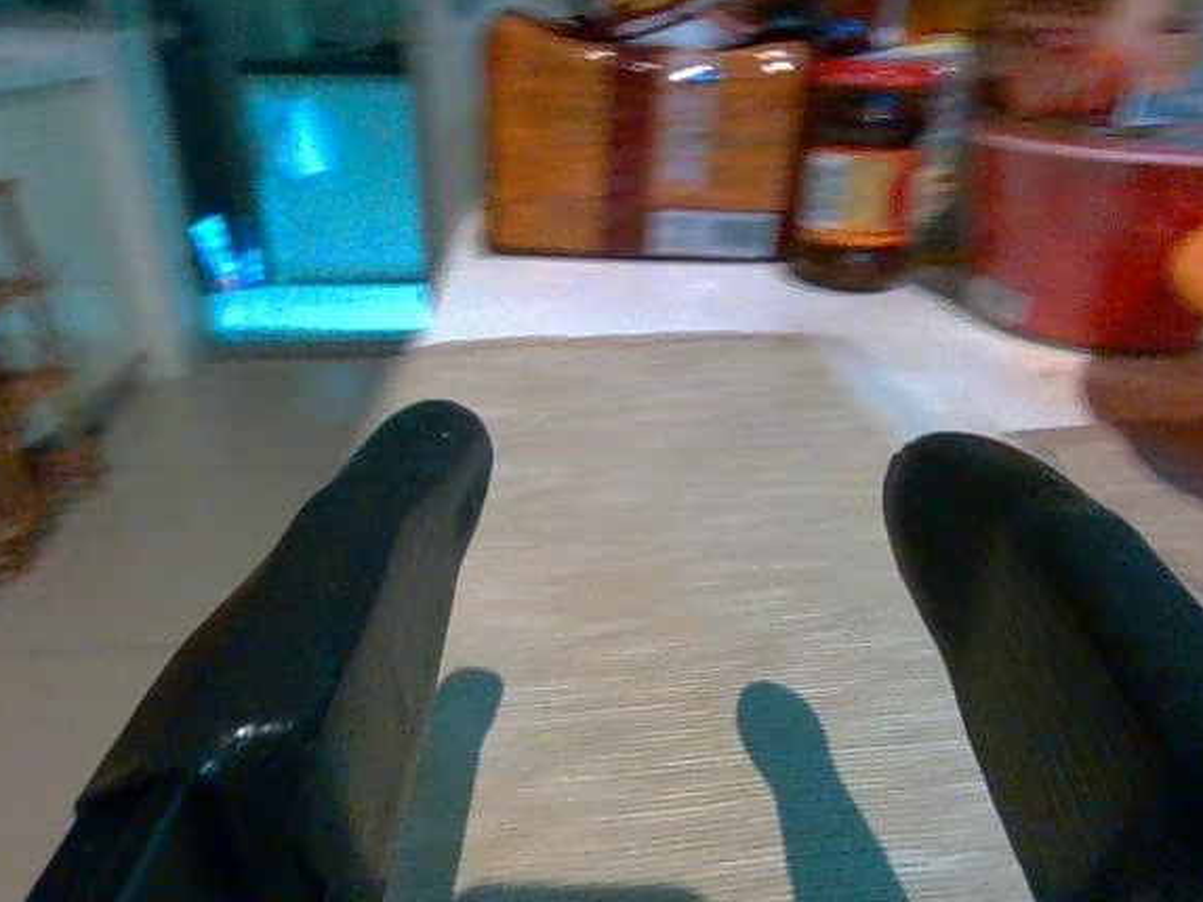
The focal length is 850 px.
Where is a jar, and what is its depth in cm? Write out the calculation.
Location: (867, 104)
Endpoints: (846, 289), (879, 62)
Apparent size = sqrt((879 - 846)^2 + (289 - 62)^2) = 229 px
True size ≈ 10.6 cm
Depth = focal length * true size / apparent size = 850 * 10.6 / 229 = 39.3 cm
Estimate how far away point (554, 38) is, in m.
0.42
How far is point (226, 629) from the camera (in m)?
0.06
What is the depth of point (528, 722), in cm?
16.5
